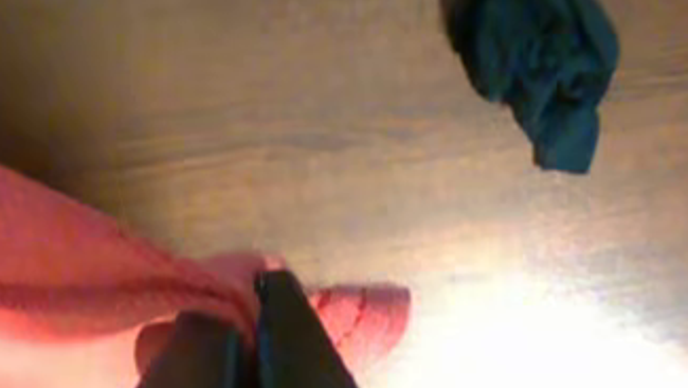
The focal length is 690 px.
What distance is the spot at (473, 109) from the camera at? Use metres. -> Close to 0.492 metres.
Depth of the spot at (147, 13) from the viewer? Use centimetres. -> Its depth is about 45.8 centimetres.
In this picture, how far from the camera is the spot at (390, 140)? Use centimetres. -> Roughly 48.5 centimetres.
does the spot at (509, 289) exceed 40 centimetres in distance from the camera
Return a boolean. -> true
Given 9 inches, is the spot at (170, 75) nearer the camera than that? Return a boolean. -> false
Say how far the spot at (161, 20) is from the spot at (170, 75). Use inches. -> I'd say 1.5 inches.
